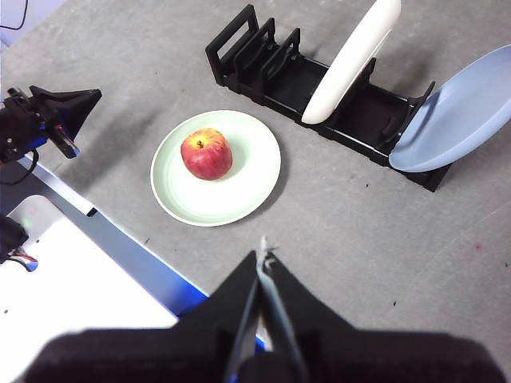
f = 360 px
1. If the ratio of the length of the apple to the length of the green plate at column 247, row 171 were reported as less than 1, would that be an error?
no
2. Could a hand that only just wraps around the green plate at column 247, row 171 manage to wrap around the apple?
yes
